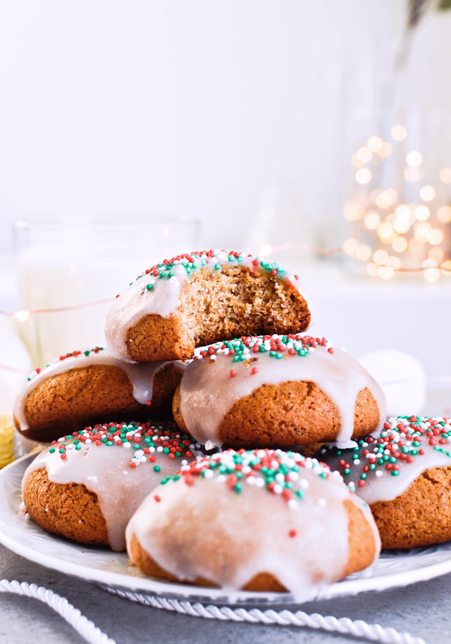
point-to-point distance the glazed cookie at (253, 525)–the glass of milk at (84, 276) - 0.19 metres
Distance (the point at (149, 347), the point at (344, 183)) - 0.34 metres
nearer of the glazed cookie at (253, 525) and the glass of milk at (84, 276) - the glazed cookie
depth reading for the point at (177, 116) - 0.66 metres
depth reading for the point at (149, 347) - 0.33 metres
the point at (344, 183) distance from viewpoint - 0.65 metres
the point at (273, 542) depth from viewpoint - 0.28 metres
